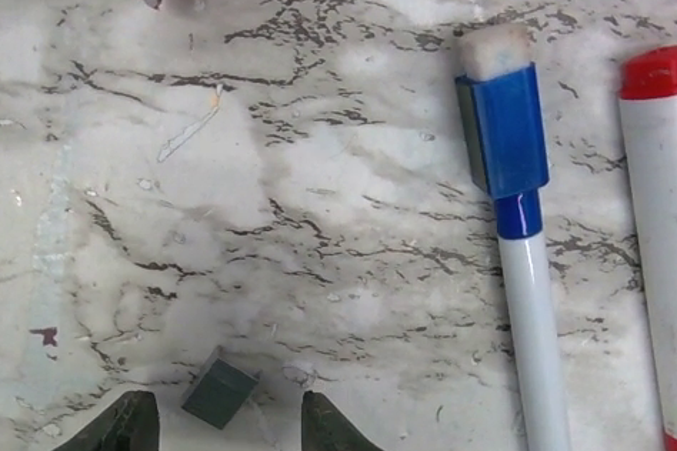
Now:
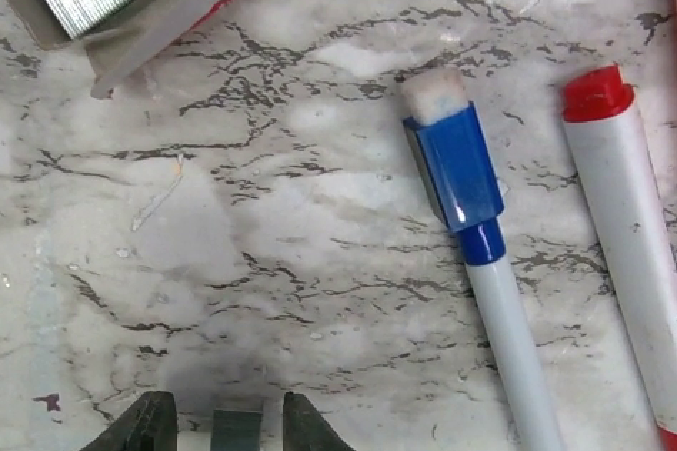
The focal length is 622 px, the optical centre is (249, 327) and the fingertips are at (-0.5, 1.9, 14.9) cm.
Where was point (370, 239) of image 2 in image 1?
[403, 200]
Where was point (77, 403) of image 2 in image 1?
[76, 340]
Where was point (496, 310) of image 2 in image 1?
[522, 290]
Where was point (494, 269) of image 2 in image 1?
[528, 246]
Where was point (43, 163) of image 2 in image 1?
[74, 76]
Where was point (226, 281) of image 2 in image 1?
[248, 228]
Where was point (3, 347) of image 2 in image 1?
[5, 271]
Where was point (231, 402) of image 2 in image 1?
[236, 357]
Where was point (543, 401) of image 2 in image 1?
[556, 394]
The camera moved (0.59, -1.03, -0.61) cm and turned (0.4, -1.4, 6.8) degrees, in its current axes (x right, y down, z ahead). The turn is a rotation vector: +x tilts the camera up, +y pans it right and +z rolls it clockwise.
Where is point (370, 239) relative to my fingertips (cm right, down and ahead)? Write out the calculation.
Same point in image 1: (403, 200)
Lens distortion: small
With the camera's turn undone = (403, 200) rotated by (-0.4, 1.4, -6.8) degrees = (403, 185)
Parallax in y = 185 - 239 = -54 px
Pixels from centre = 185 - 327 = -142 px
Depth = (focal length · move down - pixels from centre · move ahead) / parallax = (622 · (-1.03) - (-142) · (-0.61)) / (-54) = (-640.66 - 86.62) / (-54) = -727.28 / (-54) = 13.5 cm
Right of the camera = (x - centre x) · depth / focal length = (370 - 249) · 13.5 / 622 = 2.6 cm
Down from the camera = (y - centre y) · depth / focal length = (239 - 327) · 13.5 / 622 = -1.9 cm
Offset = (right, down, depth) - fingertips = (2.6, -1.9, 13.5) - (-0.5, 1.9, 14.9) = (3.1, -3.8, -1.4) cm
Between the fingers? no
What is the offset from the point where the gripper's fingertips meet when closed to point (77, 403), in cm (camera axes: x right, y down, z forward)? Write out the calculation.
Same point in image 1: (76, 340)
Lens distortion: small
With the camera's turn undone = (76, 340) rotated by (-0.4, 1.4, -6.8) degrees = (95, 364)
Parallax in y = 364 - 403 = -39 px
Pixels from centre = 364 - 327 = 37 px
Depth = (focal length · move down - pixels from centre · move ahead) / parallax = (622 · (-1.03) - 37 · (-0.61)) / (-39) = (-640.66 - (-22.57)) / (-39) = -618.09 / (-39) = 15.8 cm
Right of the camera = (x - centre x) · depth / focal length = (77 - 249) · 15.8 / 622 = -4.4 cm
Down from the camera = (y - centre y) · depth / focal length = (403 - 327) · 15.8 / 622 = 1.9 cm
Offset = (right, down, depth) - fingertips = (-4.4, 1.9, 15.8) - (-0.5, 1.9, 14.9) = (-3.9, 0.0, 0.9) cm
Between the fingers? maybe
